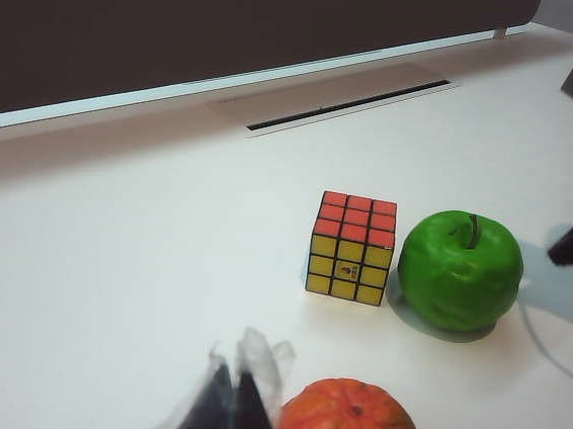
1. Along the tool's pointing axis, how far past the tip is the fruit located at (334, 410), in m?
0.07 metres.
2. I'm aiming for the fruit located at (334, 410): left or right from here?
Right.
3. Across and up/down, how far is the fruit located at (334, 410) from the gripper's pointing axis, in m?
Right: 0.03 metres, down: 0.10 metres.
